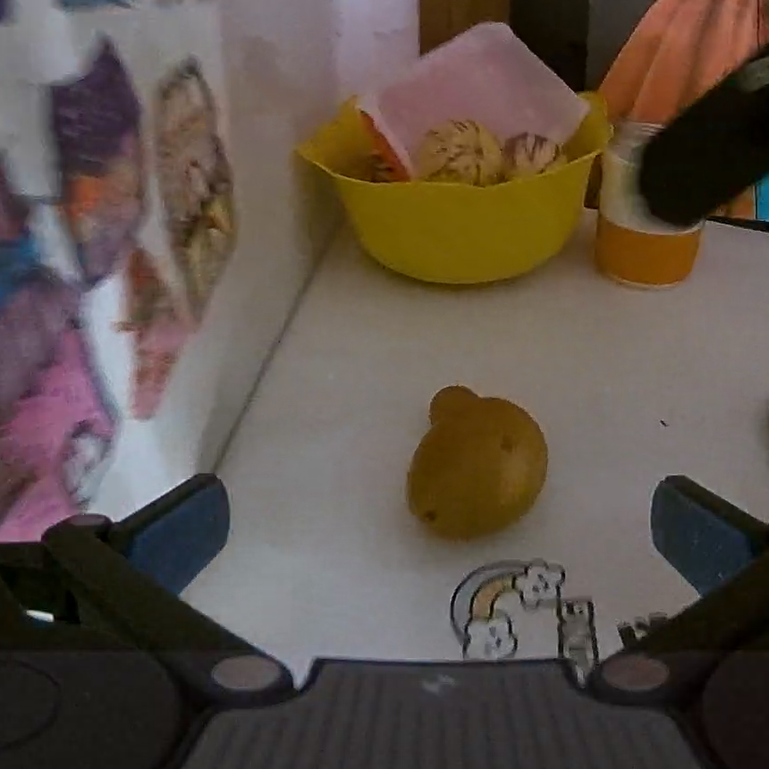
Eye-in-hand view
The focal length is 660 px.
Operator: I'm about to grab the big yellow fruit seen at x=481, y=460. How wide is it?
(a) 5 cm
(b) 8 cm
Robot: a
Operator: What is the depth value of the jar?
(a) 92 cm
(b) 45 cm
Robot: b
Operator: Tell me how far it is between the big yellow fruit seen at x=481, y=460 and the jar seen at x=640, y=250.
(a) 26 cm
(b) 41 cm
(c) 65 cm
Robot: a
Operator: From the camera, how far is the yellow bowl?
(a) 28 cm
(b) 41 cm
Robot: b
